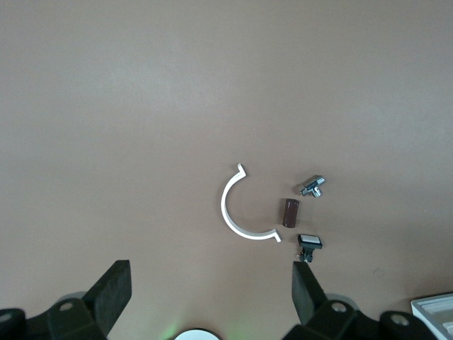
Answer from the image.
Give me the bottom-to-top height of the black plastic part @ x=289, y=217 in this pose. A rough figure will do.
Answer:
roughly 3 centimetres
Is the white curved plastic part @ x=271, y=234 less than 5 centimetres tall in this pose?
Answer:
yes
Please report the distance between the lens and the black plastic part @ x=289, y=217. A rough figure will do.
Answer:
roughly 61 centimetres
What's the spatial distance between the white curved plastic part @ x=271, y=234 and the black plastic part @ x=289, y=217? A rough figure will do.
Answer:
roughly 6 centimetres
